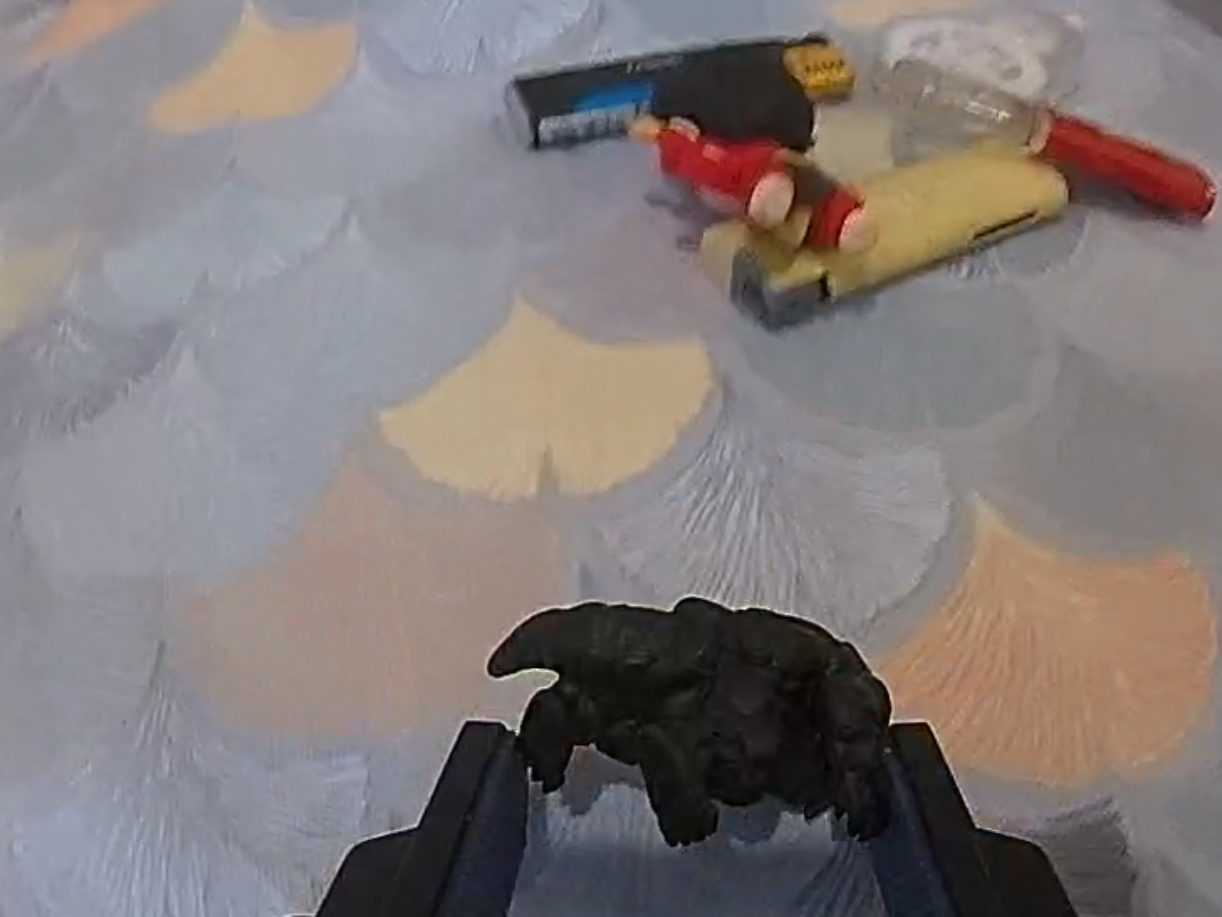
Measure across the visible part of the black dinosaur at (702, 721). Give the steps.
Real span ≈ 4.1 cm
Opposite edges: (520, 730), (891, 713)
Span in the image = √((891 − 520)² + (730 − 713)²) = 371 px
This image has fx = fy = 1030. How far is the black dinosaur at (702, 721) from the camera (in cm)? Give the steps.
Depth = focal length × real span / span in the image = 1030 × 4.1 / 371 = 11.4 cm
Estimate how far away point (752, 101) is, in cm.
19.3
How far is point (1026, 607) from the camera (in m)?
0.147
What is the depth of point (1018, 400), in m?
0.174
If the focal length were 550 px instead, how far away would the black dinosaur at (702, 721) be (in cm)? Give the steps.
Depth = focal length × real span / span in the image = 550 × 4.1 / 371 = 6.1 cm
